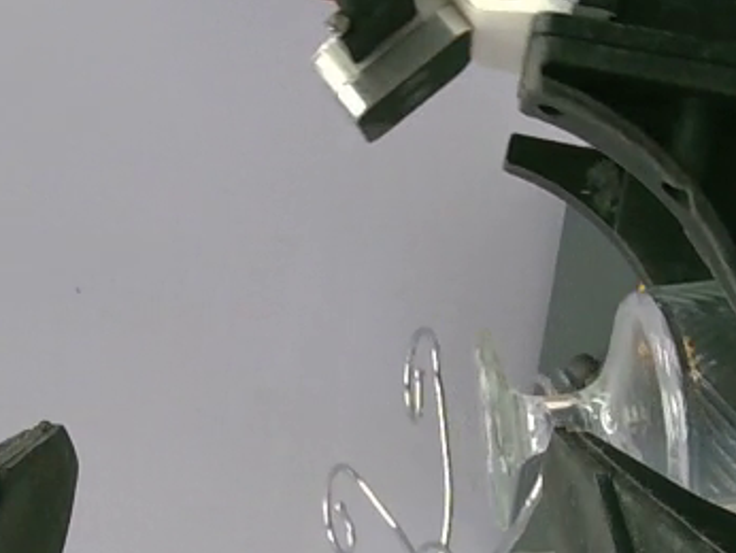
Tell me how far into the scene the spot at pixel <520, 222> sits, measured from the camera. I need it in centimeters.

About 88.6 centimeters.

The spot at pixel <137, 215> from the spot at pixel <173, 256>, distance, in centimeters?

Best guess: 4.8 centimeters.

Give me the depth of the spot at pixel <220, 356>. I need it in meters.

Looks like 0.752 meters.

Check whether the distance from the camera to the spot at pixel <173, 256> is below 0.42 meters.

No.

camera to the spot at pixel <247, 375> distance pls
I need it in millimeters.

758 millimeters or so.

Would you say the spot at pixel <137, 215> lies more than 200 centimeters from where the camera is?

No.

